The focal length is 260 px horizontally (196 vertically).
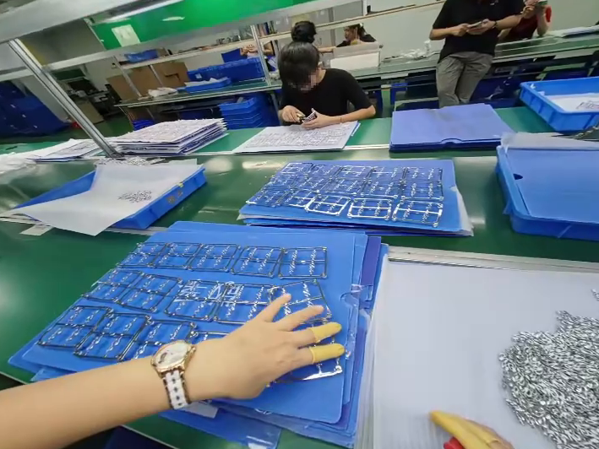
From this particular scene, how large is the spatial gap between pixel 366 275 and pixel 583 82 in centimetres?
152.5

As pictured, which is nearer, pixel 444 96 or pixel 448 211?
pixel 448 211

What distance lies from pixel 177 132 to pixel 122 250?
86.0 centimetres

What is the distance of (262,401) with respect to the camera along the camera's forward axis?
1.043 feet

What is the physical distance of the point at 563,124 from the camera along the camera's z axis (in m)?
0.810

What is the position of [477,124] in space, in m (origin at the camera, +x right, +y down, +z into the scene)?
(0.616, -0.462, 0.898)

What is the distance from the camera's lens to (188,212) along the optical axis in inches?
35.68

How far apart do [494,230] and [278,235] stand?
505 millimetres

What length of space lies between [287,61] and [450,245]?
3.390 ft

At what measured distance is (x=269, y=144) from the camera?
1.173m

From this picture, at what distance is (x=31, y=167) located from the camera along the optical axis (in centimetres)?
165.1

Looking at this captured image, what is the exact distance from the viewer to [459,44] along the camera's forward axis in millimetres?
1815

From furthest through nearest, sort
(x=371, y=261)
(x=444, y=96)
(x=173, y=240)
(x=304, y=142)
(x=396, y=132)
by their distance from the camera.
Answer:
(x=444, y=96) → (x=304, y=142) → (x=396, y=132) → (x=173, y=240) → (x=371, y=261)

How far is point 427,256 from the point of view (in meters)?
0.527

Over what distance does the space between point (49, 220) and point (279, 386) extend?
82.1cm

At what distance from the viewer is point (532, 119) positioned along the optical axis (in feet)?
3.518

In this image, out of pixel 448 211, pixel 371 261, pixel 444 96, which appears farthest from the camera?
pixel 444 96

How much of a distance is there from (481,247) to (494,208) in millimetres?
218

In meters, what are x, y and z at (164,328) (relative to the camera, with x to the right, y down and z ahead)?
(-0.207, 0.212, 0.409)

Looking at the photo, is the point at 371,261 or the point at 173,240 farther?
the point at 173,240

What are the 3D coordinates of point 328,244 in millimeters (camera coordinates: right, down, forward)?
(57, 50, 511)

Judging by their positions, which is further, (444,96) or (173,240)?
(444,96)

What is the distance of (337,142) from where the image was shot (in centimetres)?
102.8
